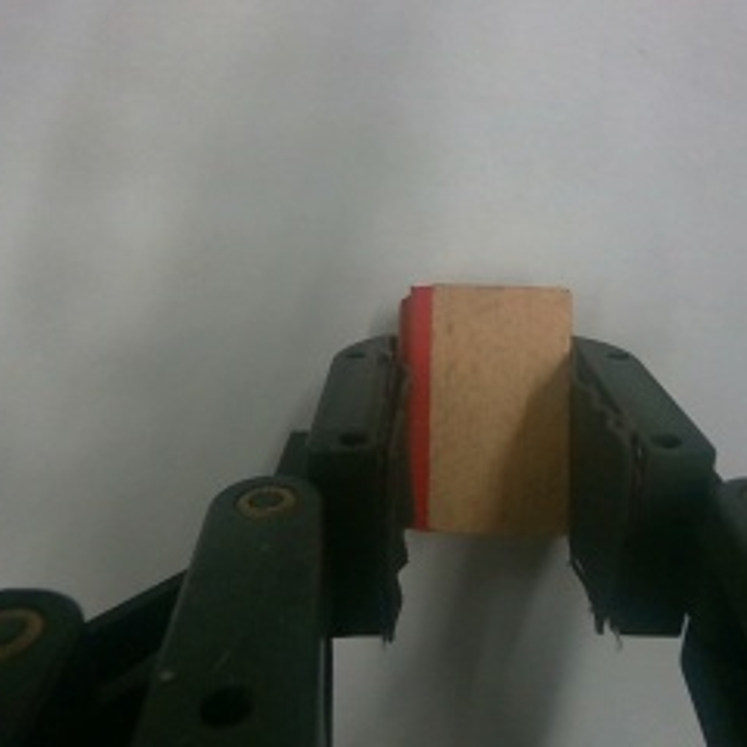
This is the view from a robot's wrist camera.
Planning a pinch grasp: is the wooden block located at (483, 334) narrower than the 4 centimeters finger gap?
yes
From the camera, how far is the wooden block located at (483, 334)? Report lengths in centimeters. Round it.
9 centimeters
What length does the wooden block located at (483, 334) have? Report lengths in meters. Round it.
0.03 meters
